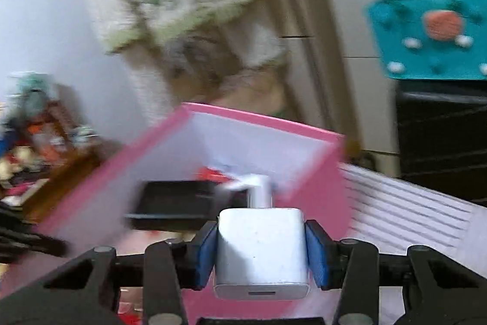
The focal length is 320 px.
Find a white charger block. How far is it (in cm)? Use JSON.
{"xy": [260, 256], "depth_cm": 11.9}
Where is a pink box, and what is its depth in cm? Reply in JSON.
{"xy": [299, 137], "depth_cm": 27.9}
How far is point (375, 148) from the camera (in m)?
1.14
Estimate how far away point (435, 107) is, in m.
0.66
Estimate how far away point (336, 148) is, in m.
0.24
